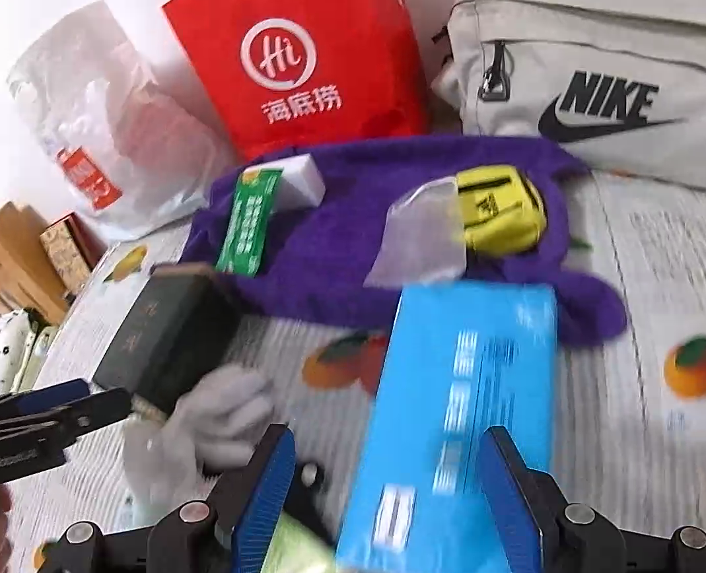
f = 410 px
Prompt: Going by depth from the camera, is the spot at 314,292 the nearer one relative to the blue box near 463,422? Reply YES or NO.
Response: NO

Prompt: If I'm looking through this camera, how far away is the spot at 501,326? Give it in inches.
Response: It's roughly 7 in from the lens.

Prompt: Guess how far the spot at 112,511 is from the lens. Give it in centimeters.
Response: Approximately 25 cm.

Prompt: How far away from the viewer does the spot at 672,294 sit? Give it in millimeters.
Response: 225 mm, roughly.

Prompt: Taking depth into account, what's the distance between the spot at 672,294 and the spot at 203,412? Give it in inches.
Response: I'd say 14 in.

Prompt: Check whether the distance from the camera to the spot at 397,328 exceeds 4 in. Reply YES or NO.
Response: YES

